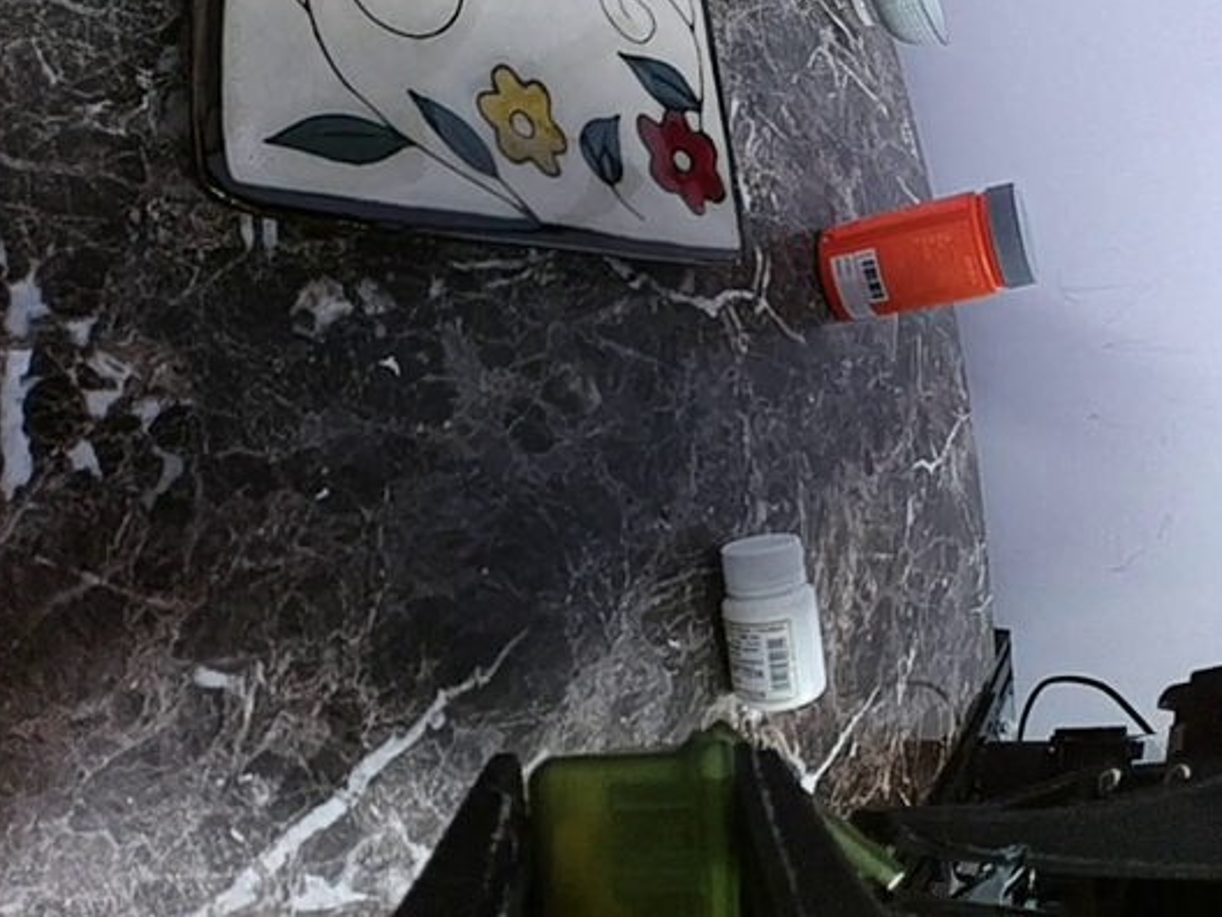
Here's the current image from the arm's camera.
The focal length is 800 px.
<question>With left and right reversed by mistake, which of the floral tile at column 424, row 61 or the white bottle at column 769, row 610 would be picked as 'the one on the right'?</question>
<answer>the floral tile</answer>
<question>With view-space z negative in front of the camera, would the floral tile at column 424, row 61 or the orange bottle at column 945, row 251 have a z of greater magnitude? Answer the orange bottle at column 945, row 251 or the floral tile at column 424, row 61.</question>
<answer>the orange bottle</answer>
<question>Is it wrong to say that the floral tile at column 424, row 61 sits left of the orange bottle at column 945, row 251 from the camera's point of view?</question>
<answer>no</answer>
